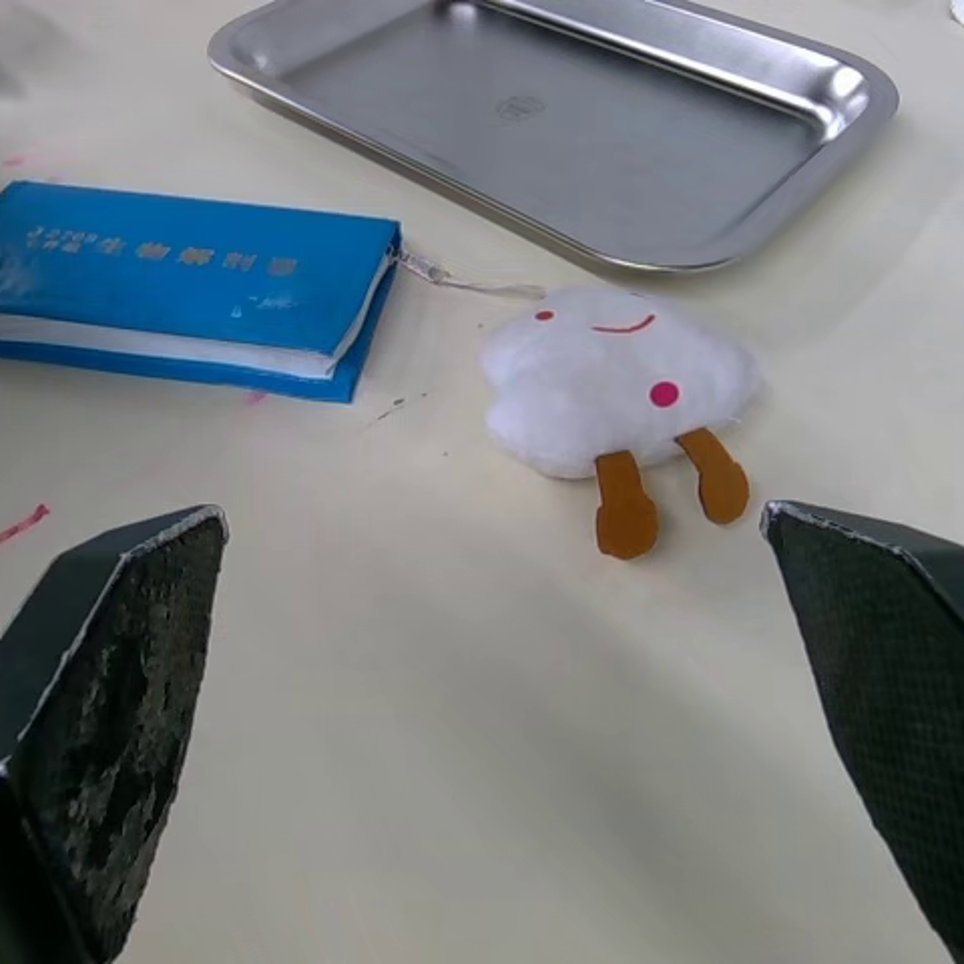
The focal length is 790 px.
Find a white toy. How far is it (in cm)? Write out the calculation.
Location: (617, 388)
Endpoints: (537, 305), (737, 516)
Size in pixels = √((737 − 537)² + (516 − 305)²) = 291 px
Actual size ≈ 9.6 cm
Depth = focal length × actual size ÷ size in pixels = 790 × 9.6 ÷ 291 = 26.1 cm
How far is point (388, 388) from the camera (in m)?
0.276
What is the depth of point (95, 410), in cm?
27.6
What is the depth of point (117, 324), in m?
0.269
